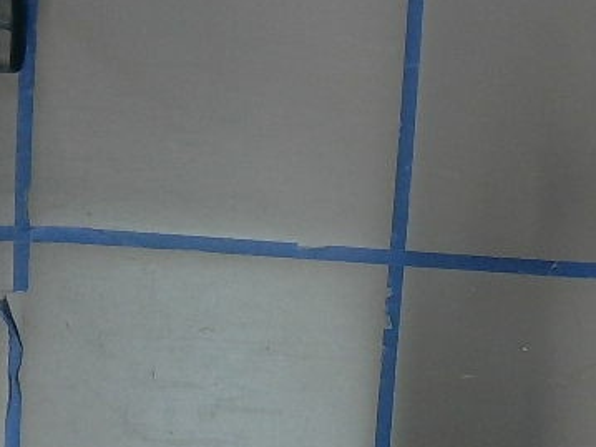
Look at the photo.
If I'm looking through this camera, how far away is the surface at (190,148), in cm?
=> ~49.8 cm
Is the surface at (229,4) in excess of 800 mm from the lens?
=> no
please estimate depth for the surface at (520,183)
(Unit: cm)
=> ~48.0 cm
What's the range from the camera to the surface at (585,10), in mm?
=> ~476 mm
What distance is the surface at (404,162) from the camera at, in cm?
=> ~48.6 cm
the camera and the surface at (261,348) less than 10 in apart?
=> no
